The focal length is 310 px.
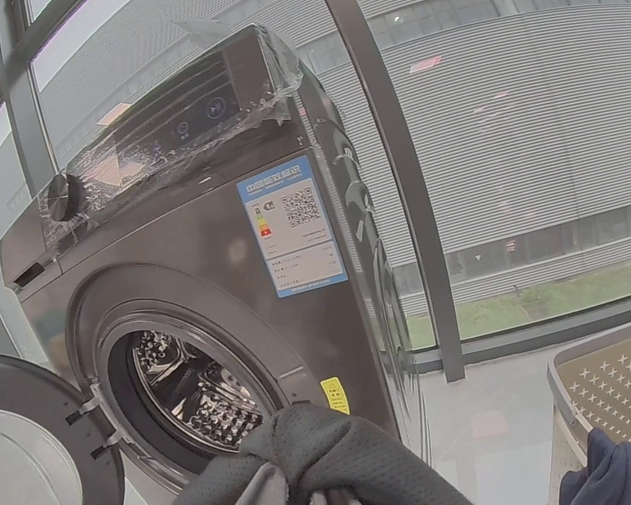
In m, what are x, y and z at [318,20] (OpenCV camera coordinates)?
(0.019, -0.736, 0.888)

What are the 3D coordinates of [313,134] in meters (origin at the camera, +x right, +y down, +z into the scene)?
(-0.001, -0.098, 0.256)

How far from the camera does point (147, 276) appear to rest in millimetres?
329

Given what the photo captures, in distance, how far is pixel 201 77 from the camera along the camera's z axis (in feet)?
0.823

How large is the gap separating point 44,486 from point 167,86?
542 millimetres

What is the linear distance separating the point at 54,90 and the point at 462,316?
2.091 m

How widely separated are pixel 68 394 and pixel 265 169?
0.483 metres

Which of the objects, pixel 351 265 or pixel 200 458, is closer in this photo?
pixel 351 265

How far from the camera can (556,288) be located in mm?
948

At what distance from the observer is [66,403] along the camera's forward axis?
0.379m

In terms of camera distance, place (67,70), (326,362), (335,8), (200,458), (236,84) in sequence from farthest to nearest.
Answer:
(67,70) > (335,8) > (200,458) > (326,362) > (236,84)

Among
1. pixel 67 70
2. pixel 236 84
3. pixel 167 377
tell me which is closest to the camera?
pixel 236 84

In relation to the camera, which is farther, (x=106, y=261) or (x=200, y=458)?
(x=200, y=458)

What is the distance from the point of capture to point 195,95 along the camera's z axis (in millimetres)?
254

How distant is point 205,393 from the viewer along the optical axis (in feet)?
2.328

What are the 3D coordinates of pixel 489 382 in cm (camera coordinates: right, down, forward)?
(55.4, 39.0, 86.4)

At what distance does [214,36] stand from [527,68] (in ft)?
3.343

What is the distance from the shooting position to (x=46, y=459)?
0.314 meters

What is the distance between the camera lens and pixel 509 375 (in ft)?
2.798

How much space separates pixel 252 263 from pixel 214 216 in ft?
0.184

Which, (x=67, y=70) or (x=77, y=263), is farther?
(x=67, y=70)

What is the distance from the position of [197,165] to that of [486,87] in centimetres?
95.3

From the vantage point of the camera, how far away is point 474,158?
91.5 cm
